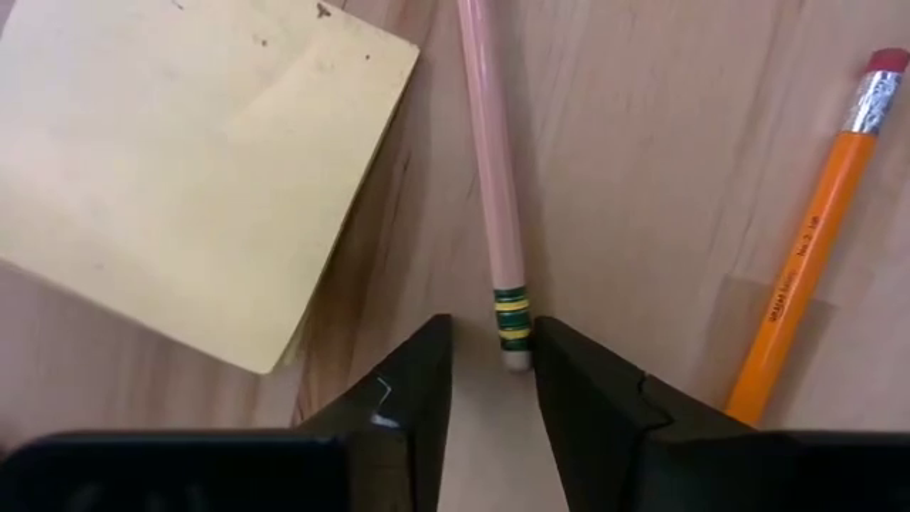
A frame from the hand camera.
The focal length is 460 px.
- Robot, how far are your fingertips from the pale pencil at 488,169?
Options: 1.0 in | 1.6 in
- 1.6 in
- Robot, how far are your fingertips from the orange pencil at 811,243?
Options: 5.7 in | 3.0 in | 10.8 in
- 3.0 in
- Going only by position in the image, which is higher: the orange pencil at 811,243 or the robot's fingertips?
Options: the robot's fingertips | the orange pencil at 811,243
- the orange pencil at 811,243
